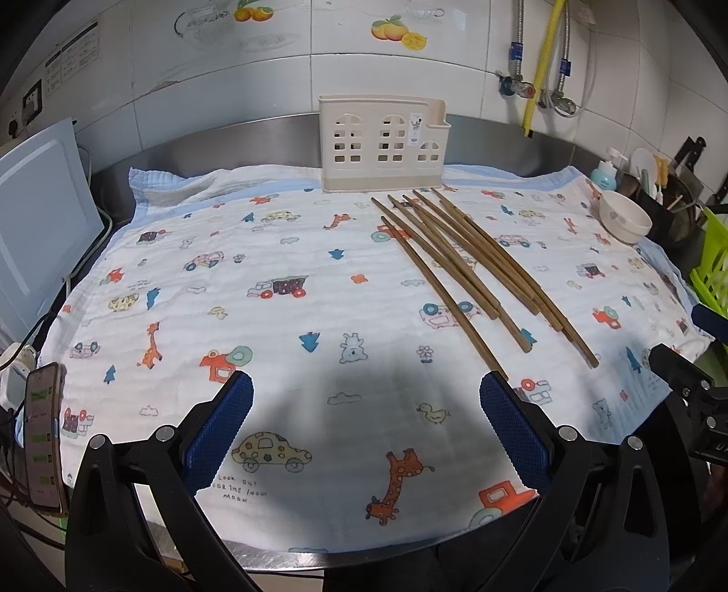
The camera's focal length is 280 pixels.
**So how far away from us is the point at (414, 354) in this picture, in cm?**
20.3

**does the point at (279, 381) exceed 9 centimeters in distance from the camera
Return a boolean.**
true

**What's the camera depth reading for the point at (440, 60), in cm?**
36.4

**Order the point at (575, 426) and the point at (366, 521) by distance to the camera: which is closest?**
point at (366, 521)

**need distance the point at (366, 521) to the point at (575, 426)
I need it in cm.**
16.2

**does the point at (299, 376) exceed 43 centimeters in distance from the camera
Return a boolean.**
false

**What depth would a depth sensor at the camera report for the point at (362, 469), in cm?**
14.3

